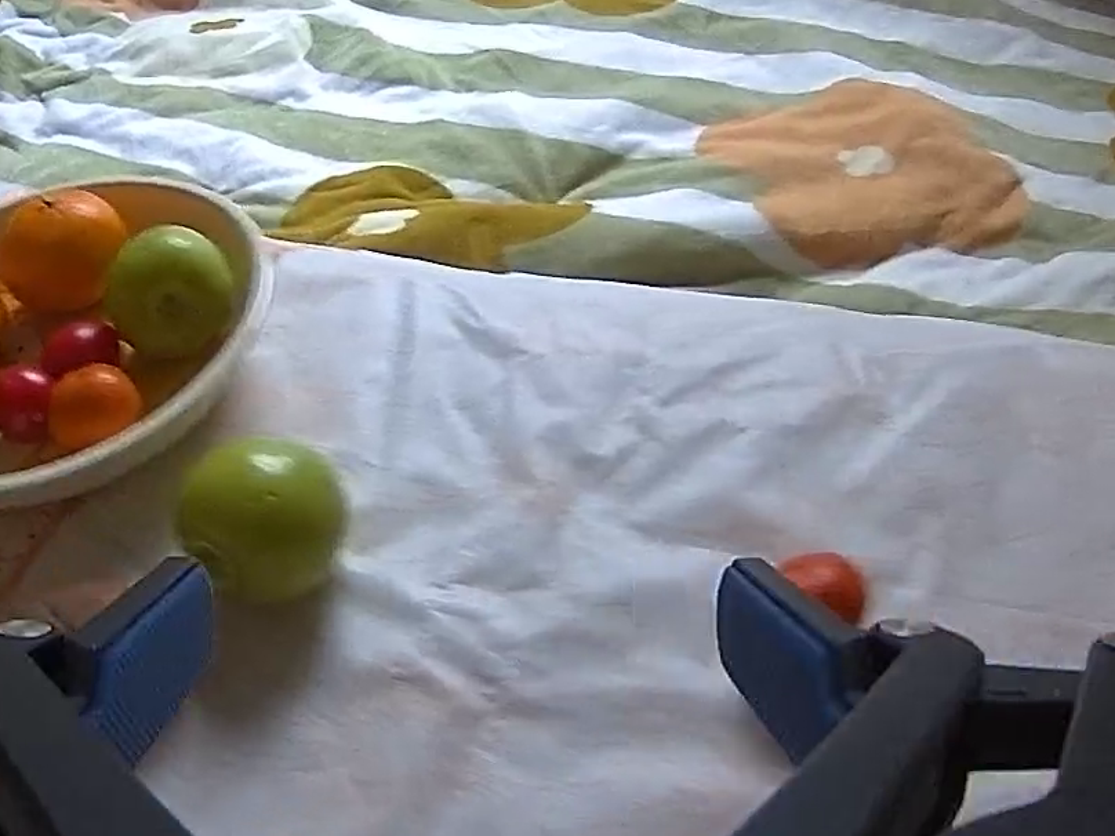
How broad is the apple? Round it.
2 inches
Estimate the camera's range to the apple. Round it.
12 inches
